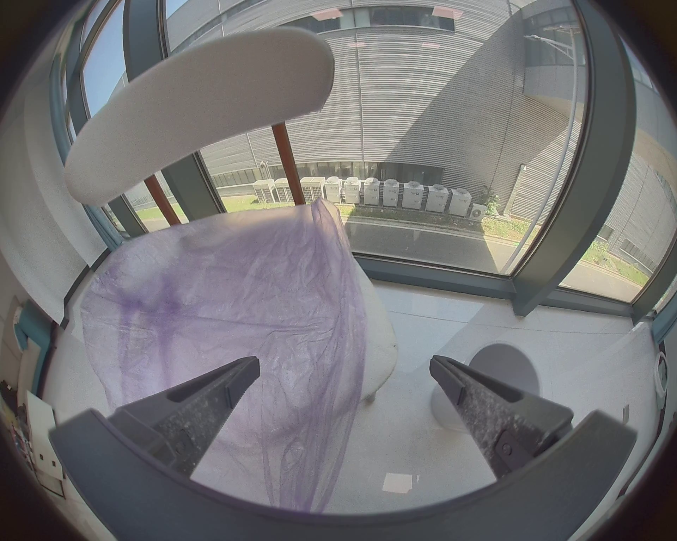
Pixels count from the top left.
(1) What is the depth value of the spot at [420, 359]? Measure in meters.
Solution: 0.531 meters
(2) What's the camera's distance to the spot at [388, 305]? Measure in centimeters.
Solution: 68.0 centimeters
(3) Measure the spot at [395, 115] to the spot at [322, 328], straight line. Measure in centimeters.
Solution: 53.6 centimeters
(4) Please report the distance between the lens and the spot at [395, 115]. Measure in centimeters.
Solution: 38.0 centimeters
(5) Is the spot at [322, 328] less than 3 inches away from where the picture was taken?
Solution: no
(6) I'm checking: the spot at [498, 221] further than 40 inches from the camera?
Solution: no
